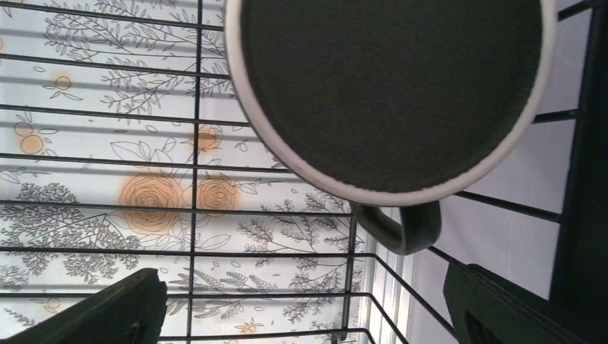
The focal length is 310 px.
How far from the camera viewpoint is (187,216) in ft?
0.670

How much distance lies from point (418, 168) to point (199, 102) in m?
0.157

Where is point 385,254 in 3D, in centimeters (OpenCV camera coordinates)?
(5.8, 5.8, 22.2)

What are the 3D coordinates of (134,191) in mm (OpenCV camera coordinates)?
(-111, 11, 198)

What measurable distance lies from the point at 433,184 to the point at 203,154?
0.514 ft

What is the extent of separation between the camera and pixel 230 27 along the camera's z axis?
0.073 metres

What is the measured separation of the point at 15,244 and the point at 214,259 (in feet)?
0.402

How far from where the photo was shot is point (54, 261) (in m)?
0.196

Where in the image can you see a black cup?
[391,93]

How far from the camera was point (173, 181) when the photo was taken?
0.201 m

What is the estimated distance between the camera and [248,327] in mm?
218

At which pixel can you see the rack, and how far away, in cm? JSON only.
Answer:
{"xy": [193, 209], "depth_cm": 19.1}

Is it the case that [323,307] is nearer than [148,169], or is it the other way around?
[148,169]

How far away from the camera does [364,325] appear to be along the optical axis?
22.9 cm

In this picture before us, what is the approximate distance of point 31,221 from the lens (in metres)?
0.192

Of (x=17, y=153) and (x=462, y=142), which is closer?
(x=462, y=142)

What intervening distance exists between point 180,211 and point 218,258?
0.144 feet

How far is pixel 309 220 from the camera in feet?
0.707
